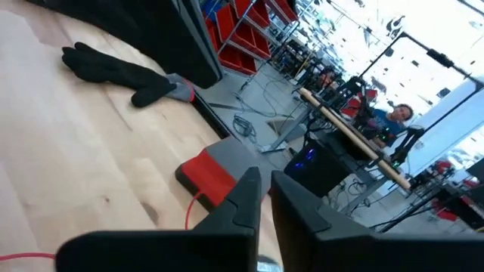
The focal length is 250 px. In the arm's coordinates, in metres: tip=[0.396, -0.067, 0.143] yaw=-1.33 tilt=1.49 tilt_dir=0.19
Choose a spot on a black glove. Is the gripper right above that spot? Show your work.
Black glove: at (96, 67)
Spot straight below the gripper: below the image
Gap right in the image ≈ -0.187 m
Gap up in the image ≈ 0.263 m
Image right, in the arm's axes = (cos(yaw), sin(yaw)) = (cos(-1.33), sin(-1.33)) = (0.238, -0.971)
Image up, in the arm's axes = (-sin(yaw), cos(yaw)) = (0.971, 0.238)
Move = gap right * image right + gap up * image up = -0.187 * (0.238, -0.971) + 0.263 * (0.971, 0.238) = (0.211, 0.244) m
New position = tip + move = (0.396, -0.067) + (0.211, 0.244) = (0.607, 0.177) m
Distance to move = sqrt(0.211^2 + 0.244^2) = 0.323 m
Lined up (within 0.02 m)? 0.323 >= 0.02, so no
